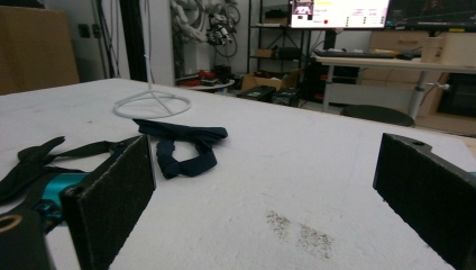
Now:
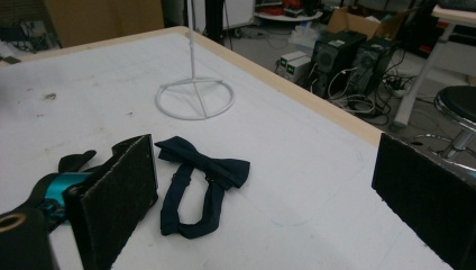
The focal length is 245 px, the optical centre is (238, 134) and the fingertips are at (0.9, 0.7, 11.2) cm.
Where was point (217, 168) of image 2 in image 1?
[198, 132]
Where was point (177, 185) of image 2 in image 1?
[164, 147]
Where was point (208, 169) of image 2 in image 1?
[190, 134]
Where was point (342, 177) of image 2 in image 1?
[302, 128]
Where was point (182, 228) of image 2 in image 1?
[184, 166]
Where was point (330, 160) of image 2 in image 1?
[288, 122]
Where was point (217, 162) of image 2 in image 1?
[197, 129]
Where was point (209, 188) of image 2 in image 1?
[196, 144]
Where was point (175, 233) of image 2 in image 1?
[177, 175]
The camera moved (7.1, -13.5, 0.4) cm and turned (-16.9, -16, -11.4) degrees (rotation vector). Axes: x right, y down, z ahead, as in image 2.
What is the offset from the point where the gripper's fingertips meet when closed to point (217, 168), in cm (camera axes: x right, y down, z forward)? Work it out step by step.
Same point in image 1: (198, 132)
Lens distortion: small
With the camera's turn undone = (198, 132) rotated by (16.9, 16, 11.4) degrees = (275, 56)
Parallax in y = 56 - 168 = -112 px
Pixels from centre = 56 - 134 = -78 px
Depth = (focal length * move down - pixels from centre * move ahead) / parallax = (245 * (-13.5) - (-78) * 0.4) / (-112) = (-3307.5 - (-31.2)) / (-112) = -3276.3 / (-112) = 29.3 cm
Right of the camera = (x - centre x) * depth / focal length = (217 - 238) * 29.3 / 245 = -2.5 cm
Down from the camera = (y - centre y) * depth / focal length = (168 - 134) * 29.3 / 245 = 4.1 cm
Offset = (right, down, depth) - fingertips = (-2.5, 4.1, 29.3) - (0.9, 0.7, 11.2) = (-3.4, 3.4, 18.1) cm
Would closing now pinch that exact spot? no
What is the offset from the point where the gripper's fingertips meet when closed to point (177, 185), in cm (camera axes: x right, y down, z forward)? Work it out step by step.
Same point in image 1: (164, 147)
Lens distortion: small
With the camera's turn undone = (164, 147) rotated by (16.9, 16, 11.4) degrees = (239, 66)
Parallax in y = 66 - 185 = -119 px
Pixels from centre = 66 - 134 = -68 px
Depth = (focal length * move down - pixels from centre * move ahead) / parallax = (245 * (-13.5) - (-68) * 0.4) / (-119) = (-3307.5 - (-27.2)) / (-119) = -3280.3 / (-119) = 27.6 cm
Right of the camera = (x - centre x) * depth / focal length = (177 - 238) * 27.6 / 245 = -6.9 cm
Down from the camera = (y - centre y) * depth / focal length = (185 - 134) * 27.6 / 245 = 5.7 cm
Offset = (right, down, depth) - fingertips = (-6.9, 5.7, 27.6) - (0.9, 0.7, 11.2) = (-7.8, 5.0, 16.4) cm
Would closing now pinch that exact spot? no
